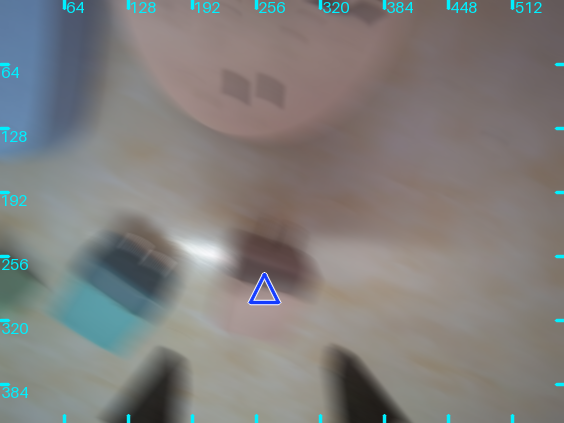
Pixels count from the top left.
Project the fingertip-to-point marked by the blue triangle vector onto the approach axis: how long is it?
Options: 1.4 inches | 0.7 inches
1.4 inches
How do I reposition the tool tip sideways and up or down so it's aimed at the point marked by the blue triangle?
right by 0.2 inches and up by 0.2 inches
